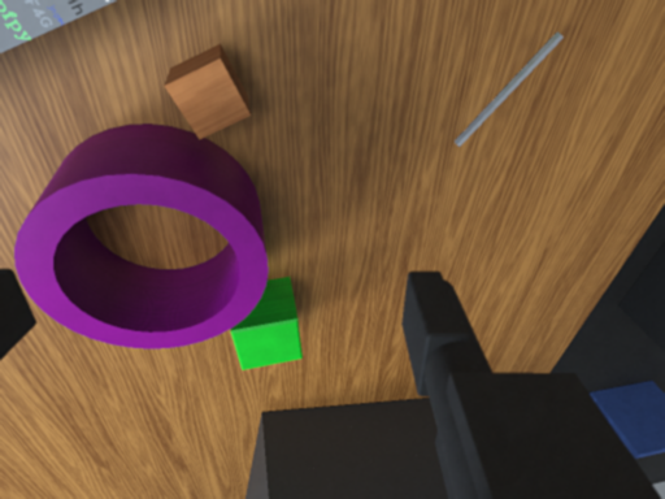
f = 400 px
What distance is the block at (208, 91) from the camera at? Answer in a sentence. The image puts the block at (208, 91) at a depth of 15.8 cm.
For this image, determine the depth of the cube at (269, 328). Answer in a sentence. The depth of the cube at (269, 328) is 23.1 cm.
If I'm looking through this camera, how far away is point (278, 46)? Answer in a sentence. Point (278, 46) sits 17.5 cm from the camera.
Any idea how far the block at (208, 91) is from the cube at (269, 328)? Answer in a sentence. The segment joining the block at (208, 91) and the cube at (269, 328) has a length of 13.1 cm.
